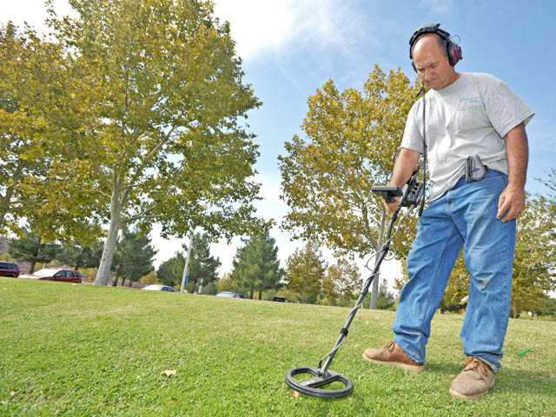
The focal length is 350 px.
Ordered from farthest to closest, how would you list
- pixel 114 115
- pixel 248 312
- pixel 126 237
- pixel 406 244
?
pixel 126 237 → pixel 406 244 → pixel 114 115 → pixel 248 312

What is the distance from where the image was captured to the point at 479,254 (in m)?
2.41

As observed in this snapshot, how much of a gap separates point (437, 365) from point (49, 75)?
16127 millimetres

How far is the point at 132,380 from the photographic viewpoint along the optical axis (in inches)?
88.3

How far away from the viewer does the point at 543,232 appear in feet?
70.1

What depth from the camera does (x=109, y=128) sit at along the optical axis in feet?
43.4

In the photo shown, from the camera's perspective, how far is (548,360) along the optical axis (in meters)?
3.20

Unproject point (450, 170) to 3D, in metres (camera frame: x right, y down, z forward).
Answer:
(1.33, -0.29, 2.71)

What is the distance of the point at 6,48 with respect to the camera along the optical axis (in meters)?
16.7

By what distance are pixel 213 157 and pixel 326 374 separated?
41.4ft

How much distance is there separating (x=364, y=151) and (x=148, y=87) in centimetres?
997

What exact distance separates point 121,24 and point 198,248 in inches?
1728

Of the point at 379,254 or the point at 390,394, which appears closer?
the point at 390,394

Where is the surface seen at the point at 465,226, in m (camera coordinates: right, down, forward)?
(1.40, 0.13, 2.63)

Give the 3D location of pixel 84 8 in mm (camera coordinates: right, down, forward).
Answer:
(-8272, -8570, 14992)

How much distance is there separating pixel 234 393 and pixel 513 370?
2.31 meters

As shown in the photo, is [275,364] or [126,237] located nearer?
[275,364]

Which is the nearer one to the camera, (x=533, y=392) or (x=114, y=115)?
(x=533, y=392)

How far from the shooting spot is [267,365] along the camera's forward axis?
2.51 metres

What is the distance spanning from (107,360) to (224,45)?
613 inches

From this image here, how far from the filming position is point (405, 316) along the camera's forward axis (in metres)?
2.76

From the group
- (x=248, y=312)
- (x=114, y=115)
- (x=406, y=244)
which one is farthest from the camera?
(x=406, y=244)

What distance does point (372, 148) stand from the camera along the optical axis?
16.8 metres
